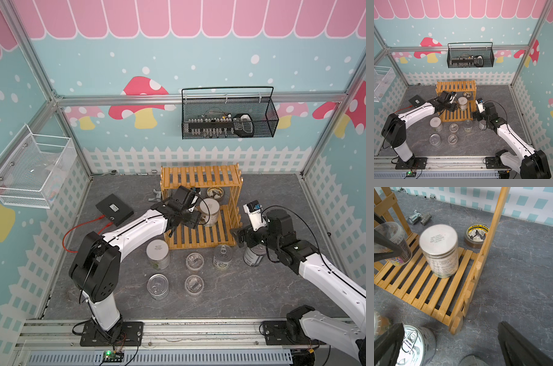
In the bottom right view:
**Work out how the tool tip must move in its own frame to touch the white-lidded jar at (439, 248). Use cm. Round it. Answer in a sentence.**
Move the gripper 2 cm left, 4 cm up and 14 cm forward.

